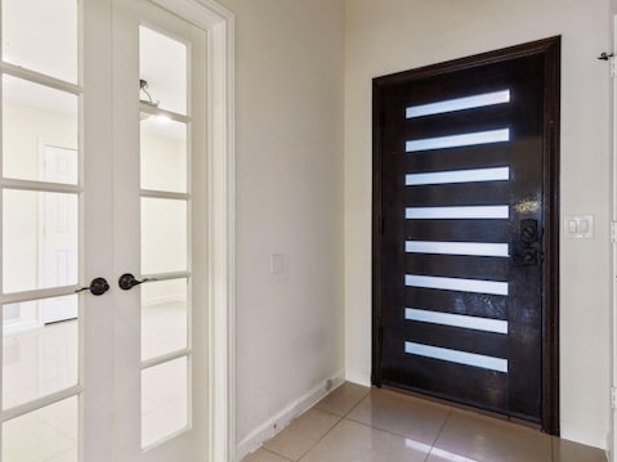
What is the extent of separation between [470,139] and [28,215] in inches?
92.7

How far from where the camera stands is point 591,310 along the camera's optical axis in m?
2.09

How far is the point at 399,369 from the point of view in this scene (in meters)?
2.65

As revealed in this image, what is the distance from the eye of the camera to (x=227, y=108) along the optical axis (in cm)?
177

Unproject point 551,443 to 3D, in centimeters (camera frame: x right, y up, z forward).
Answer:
(132, -116, 210)

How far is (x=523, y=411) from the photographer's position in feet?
7.44

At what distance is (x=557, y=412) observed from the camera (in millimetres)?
2166

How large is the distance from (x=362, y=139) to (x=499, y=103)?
889 mm

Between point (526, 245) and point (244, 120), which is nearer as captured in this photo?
point (244, 120)

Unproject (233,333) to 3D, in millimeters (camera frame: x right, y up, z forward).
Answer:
(-374, -511, 1821)

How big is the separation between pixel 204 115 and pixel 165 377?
1.24 metres

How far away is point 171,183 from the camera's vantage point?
1.66 meters

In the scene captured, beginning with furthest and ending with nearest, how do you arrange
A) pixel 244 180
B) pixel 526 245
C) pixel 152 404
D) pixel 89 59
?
pixel 526 245 → pixel 244 180 → pixel 152 404 → pixel 89 59

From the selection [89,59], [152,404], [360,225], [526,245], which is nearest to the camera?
[89,59]

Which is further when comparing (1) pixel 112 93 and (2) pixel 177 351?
(2) pixel 177 351

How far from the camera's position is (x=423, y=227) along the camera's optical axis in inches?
101

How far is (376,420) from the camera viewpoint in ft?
7.52

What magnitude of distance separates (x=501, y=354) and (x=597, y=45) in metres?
1.80

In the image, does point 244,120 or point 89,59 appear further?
point 244,120

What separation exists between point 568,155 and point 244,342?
2.04 m

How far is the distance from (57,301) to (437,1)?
9.06ft

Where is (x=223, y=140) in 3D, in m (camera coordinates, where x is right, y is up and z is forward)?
(-0.41, 0.43, 1.77)

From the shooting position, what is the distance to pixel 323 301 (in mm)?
2604
